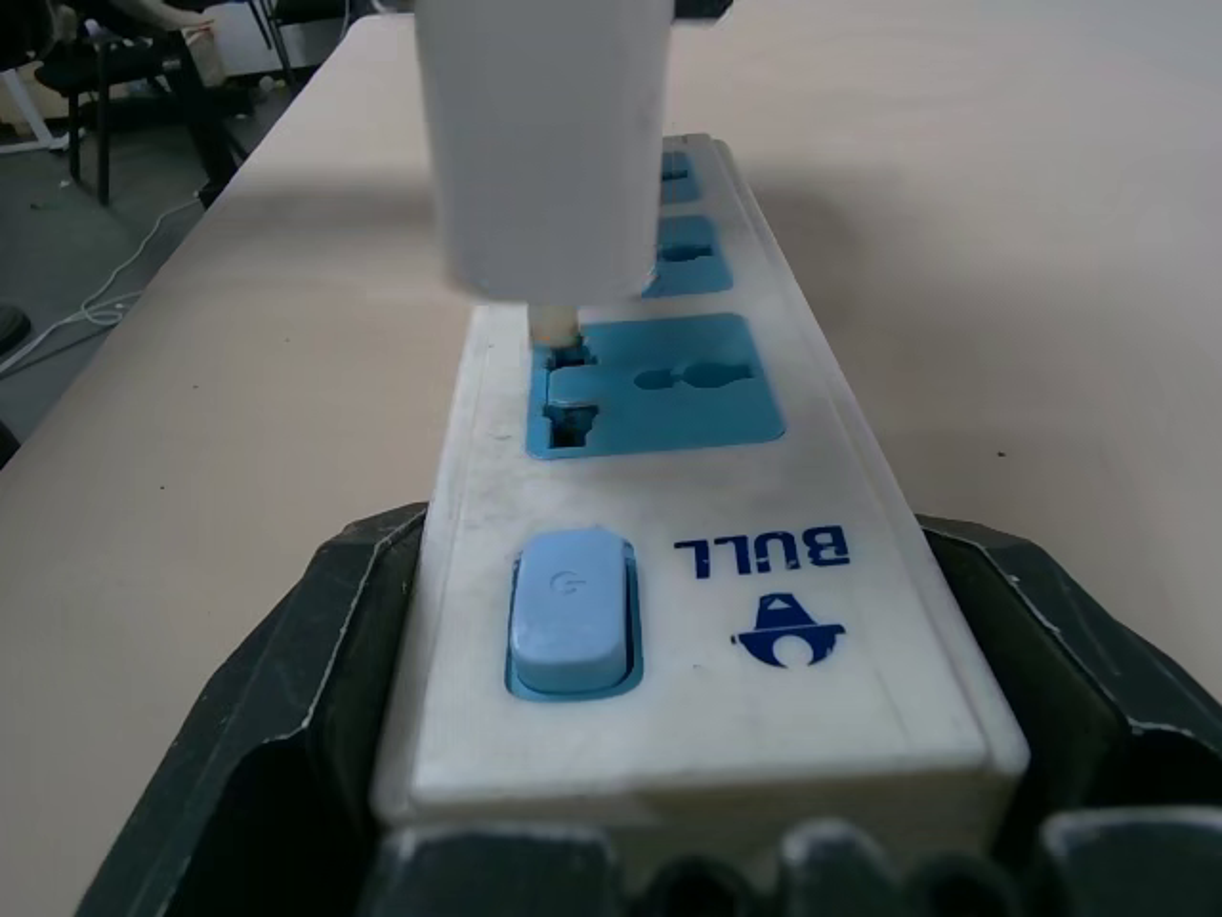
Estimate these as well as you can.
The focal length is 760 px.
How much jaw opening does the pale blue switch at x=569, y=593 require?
1 cm
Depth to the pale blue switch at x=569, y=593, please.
7 cm
